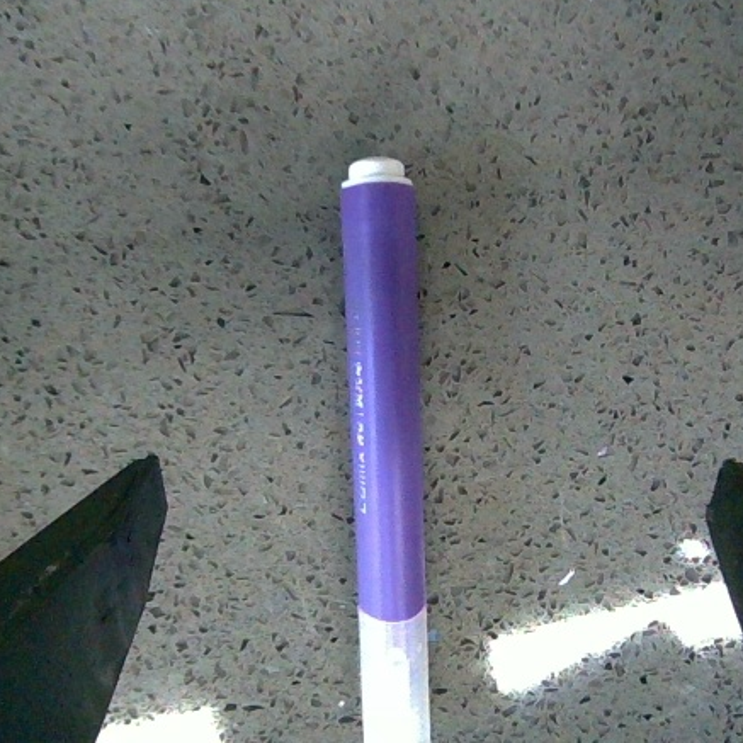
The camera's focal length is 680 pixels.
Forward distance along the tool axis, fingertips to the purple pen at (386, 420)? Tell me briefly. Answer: About 43 mm, forward only.
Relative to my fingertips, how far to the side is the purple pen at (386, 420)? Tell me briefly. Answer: Roughly 5 mm left for the purple pen at (386, 420).
